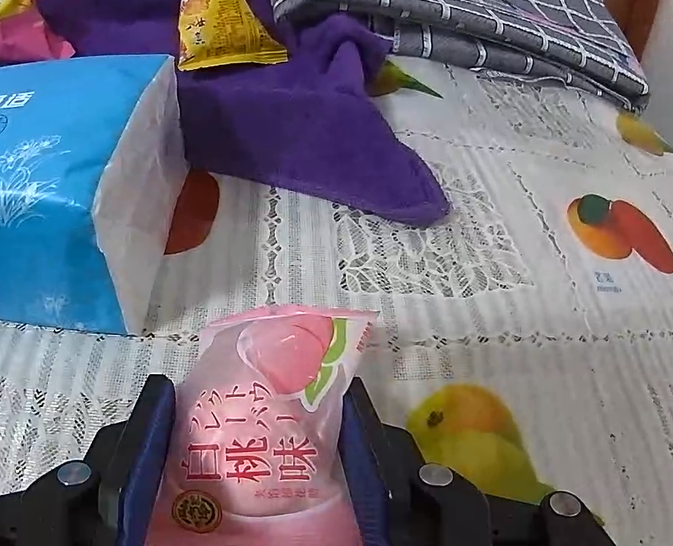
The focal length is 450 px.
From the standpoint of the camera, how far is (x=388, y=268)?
16.2 cm

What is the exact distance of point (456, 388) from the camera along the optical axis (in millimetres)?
134

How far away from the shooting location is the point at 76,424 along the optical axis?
0.349 feet

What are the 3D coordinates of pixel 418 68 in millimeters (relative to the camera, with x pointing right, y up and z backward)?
(60, 136, -278)

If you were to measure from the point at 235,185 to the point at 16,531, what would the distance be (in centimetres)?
15.1

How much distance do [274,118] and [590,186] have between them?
0.594ft

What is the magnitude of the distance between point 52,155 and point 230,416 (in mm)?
79

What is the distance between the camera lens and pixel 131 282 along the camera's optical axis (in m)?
0.120

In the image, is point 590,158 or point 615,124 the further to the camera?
point 615,124

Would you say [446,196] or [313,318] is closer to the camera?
[313,318]

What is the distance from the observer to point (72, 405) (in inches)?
4.31

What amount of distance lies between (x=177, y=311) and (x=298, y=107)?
0.294 feet

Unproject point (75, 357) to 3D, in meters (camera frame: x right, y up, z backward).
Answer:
(-0.079, -0.026, -0.120)

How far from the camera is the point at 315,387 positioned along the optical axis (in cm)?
10.5

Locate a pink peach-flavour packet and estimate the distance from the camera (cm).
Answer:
(270, 435), 9.7 cm

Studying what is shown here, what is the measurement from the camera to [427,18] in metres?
0.258

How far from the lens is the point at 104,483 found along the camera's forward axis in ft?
0.221

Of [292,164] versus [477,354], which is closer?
[477,354]
